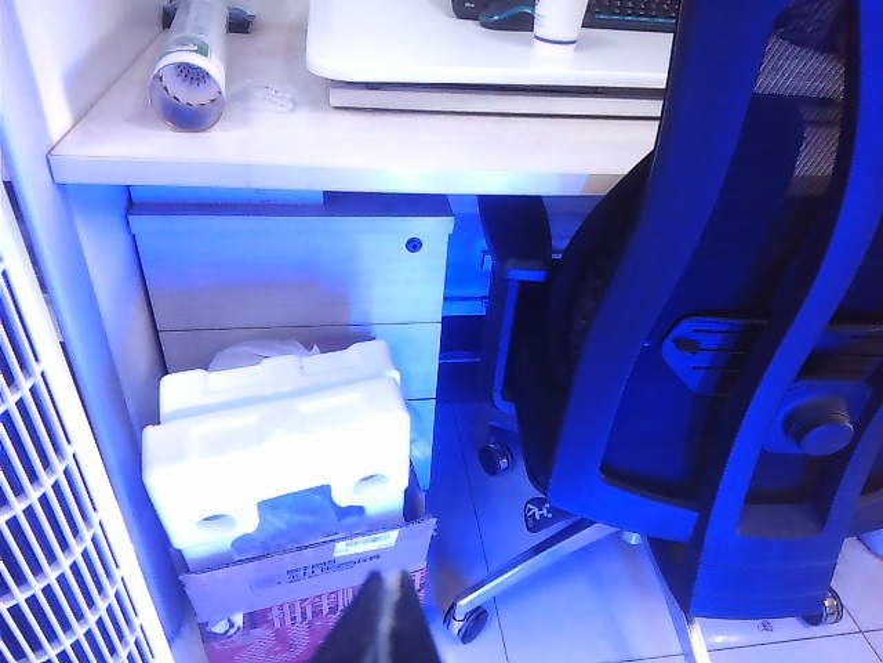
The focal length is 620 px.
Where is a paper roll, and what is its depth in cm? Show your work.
Position in the image: (195, 62)
Endpoints: (157, 64), (224, 66)
Span in the image = sqrt((224 - 157)**2 + (66 - 64)**2) = 67 px
Real span ~ 6.2 cm
Distance = focal length * real span / span in the image = 620 * 6.2 / 67 = 57.4 cm
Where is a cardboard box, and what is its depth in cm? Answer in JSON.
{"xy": [297, 582], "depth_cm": 77.8}
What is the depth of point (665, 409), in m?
0.595
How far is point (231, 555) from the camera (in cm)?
73.1
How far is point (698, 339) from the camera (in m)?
0.534
